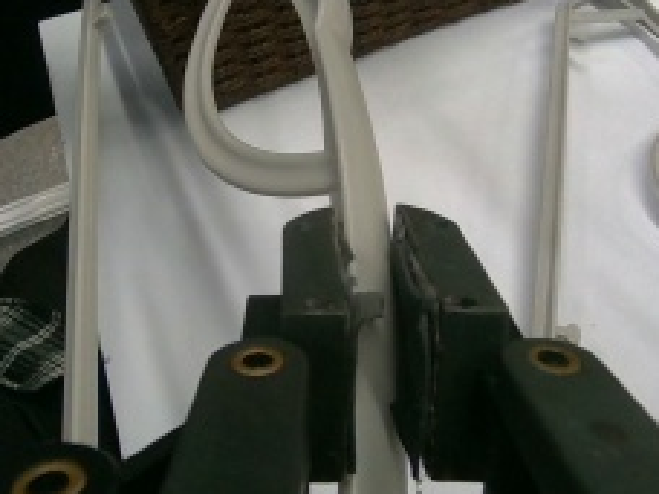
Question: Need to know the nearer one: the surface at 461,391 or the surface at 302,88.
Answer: the surface at 461,391

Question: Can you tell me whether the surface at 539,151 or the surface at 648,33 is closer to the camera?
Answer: the surface at 539,151

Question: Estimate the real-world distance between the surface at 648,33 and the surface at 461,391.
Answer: 0.436 m

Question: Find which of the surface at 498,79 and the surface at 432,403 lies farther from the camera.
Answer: the surface at 498,79

